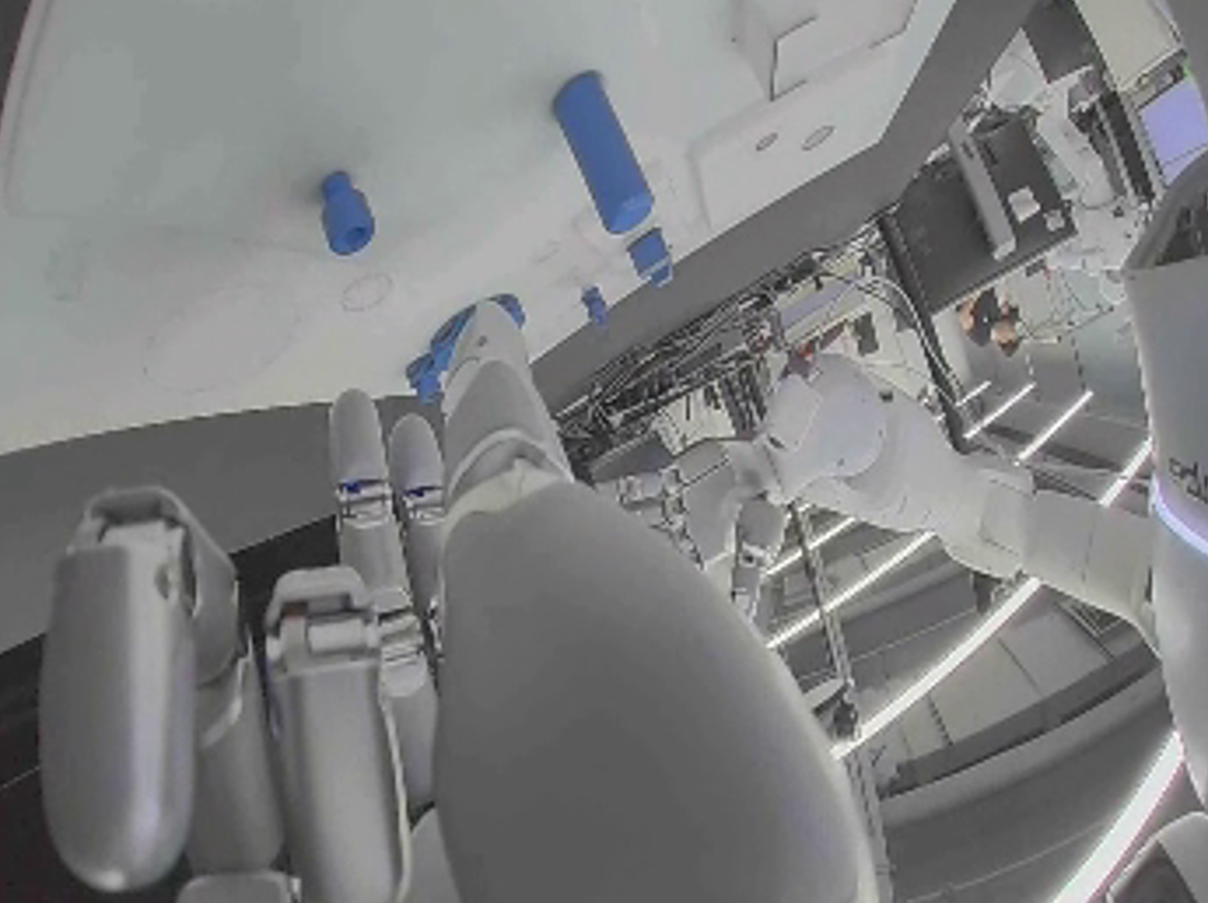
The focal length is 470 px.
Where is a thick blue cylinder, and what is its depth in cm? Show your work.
Location: (582, 106)
Edges: (570, 78), (635, 226)
Size in the image = √((635 - 570)² + (226 - 78)²) = 162 px
Actual size ≈ 4.4 cm
Depth = focal length · actual size / size in the image = 470 · 4.4 / 162 = 12.8 cm
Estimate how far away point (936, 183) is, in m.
0.939
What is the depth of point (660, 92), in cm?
14.9
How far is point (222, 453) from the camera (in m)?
0.244
